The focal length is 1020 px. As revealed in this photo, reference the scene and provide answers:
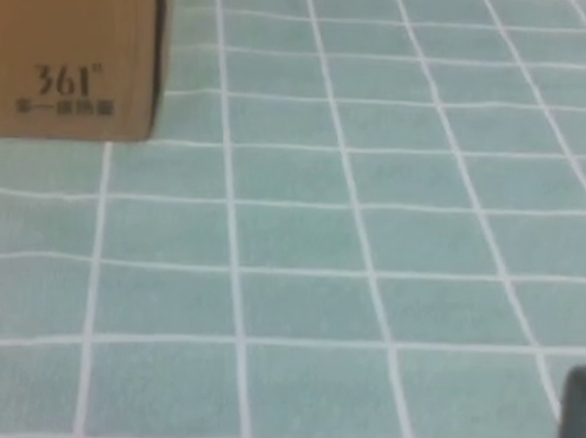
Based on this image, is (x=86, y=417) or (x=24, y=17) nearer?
(x=86, y=417)

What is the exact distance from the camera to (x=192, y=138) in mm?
413

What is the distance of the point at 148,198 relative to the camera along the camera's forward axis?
377 millimetres

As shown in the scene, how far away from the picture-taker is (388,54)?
488mm

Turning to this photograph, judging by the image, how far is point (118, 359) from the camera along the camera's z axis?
1.011 feet

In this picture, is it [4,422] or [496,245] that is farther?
[496,245]

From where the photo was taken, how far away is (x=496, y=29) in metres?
0.521

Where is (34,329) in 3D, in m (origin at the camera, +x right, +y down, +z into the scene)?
(-0.081, 0.035, 0.315)

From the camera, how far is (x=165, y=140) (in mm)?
410

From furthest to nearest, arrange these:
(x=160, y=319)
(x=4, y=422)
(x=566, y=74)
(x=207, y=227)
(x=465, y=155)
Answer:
1. (x=566, y=74)
2. (x=465, y=155)
3. (x=207, y=227)
4. (x=160, y=319)
5. (x=4, y=422)

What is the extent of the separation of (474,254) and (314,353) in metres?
0.083

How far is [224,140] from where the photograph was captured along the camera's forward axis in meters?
0.415

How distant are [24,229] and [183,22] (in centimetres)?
17.6

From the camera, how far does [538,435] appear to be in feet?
0.992

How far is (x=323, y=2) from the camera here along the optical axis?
0.529 m

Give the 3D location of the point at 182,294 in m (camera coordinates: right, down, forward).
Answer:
(-0.037, 0.025, 0.336)

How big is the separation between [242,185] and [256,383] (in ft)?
0.343

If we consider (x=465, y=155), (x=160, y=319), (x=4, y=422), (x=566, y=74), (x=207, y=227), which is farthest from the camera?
(x=566, y=74)

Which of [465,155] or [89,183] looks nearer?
[89,183]

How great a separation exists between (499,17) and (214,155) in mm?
202

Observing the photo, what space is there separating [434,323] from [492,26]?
234 millimetres

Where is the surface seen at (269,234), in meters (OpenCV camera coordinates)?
(-0.008, 0.005, 0.367)

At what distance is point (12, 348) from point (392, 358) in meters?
0.118
